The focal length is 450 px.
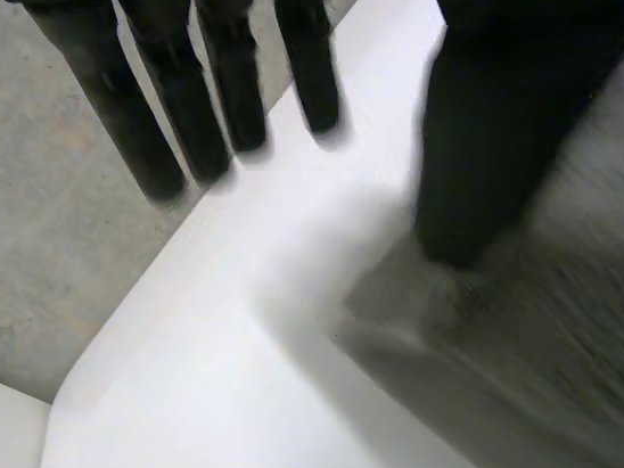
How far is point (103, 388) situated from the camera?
37.9 centimetres

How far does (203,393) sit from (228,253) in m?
0.127

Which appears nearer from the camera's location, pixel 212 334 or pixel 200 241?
pixel 212 334

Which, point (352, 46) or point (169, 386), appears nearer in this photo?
point (169, 386)

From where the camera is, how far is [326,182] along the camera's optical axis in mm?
311

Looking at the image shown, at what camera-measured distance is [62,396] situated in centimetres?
45.8

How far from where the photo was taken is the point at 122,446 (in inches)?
11.28

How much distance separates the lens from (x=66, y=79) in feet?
1.448

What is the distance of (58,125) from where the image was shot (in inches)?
17.58

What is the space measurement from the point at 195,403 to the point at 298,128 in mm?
268

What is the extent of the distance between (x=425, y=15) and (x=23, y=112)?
0.389m

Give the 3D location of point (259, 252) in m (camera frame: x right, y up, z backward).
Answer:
(-0.038, -0.013, -0.316)

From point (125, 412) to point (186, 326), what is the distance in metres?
0.073

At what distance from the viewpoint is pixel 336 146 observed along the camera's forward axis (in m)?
0.338

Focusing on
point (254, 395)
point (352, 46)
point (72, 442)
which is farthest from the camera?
point (352, 46)

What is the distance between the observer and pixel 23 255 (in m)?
0.457

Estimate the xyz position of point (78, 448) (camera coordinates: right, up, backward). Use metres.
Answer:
(-0.181, -0.166, -0.341)

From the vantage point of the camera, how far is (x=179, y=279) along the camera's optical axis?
40.2 centimetres

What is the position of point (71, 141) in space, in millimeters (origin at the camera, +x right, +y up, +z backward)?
(-250, 96, -454)

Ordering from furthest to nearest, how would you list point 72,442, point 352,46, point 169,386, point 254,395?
point 352,46 > point 72,442 > point 169,386 > point 254,395

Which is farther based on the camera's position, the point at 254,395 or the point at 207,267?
the point at 207,267

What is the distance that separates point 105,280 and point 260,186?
23.1cm

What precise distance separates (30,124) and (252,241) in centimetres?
28.2
